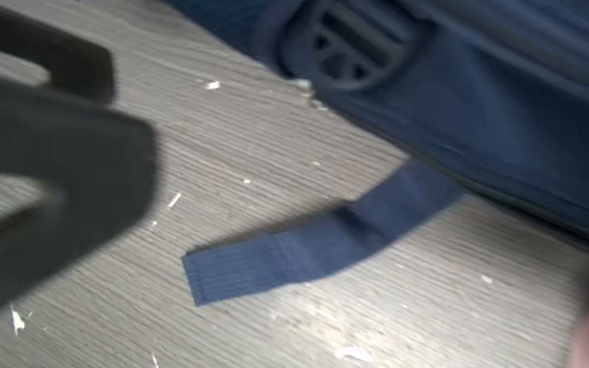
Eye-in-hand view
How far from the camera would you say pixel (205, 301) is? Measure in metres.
0.216 metres.
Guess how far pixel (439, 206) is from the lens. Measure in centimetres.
15.9 centimetres.
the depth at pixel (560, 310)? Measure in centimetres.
13.9 centimetres.
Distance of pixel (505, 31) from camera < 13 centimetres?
Yes.
